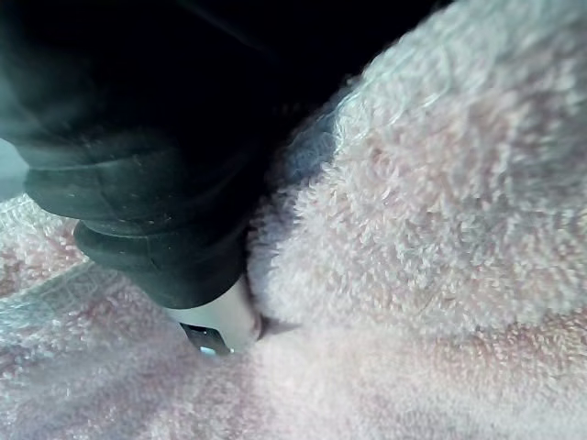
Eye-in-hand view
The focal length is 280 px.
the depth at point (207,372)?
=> ~11.3cm
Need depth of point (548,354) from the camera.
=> ~7.4cm
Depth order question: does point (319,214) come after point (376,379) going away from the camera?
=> no
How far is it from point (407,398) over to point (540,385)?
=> ~4.0cm
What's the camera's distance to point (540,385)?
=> ~8.3cm
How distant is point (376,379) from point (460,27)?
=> ~10.7cm
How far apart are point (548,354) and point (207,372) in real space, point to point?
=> ~11.2cm
